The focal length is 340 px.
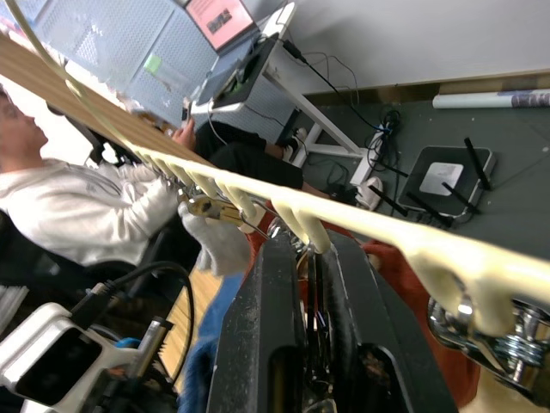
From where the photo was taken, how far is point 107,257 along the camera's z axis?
90.2 cm

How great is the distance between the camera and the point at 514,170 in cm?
99.8

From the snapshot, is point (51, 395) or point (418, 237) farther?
point (51, 395)

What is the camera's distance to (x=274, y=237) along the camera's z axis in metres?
0.085

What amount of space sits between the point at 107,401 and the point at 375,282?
220 mm

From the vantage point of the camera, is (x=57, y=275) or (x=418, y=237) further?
(x=57, y=275)

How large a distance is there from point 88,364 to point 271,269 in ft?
0.684

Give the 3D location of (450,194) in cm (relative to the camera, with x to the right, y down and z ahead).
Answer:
(54.4, -3.3, 103.7)

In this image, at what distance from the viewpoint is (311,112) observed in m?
1.276

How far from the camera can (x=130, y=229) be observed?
89.3 cm

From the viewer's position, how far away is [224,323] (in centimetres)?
6.5

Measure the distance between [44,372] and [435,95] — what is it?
57.55 inches

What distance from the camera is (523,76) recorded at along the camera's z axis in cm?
102.3

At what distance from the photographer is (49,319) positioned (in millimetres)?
213

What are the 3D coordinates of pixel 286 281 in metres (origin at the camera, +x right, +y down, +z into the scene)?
(0.002, 0.016, 0.069)

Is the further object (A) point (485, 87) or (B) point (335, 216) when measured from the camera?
(A) point (485, 87)

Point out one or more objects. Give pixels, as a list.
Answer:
- silver clip [276, 228]
- hanger bar [369, 229]

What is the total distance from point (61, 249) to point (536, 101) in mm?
1432
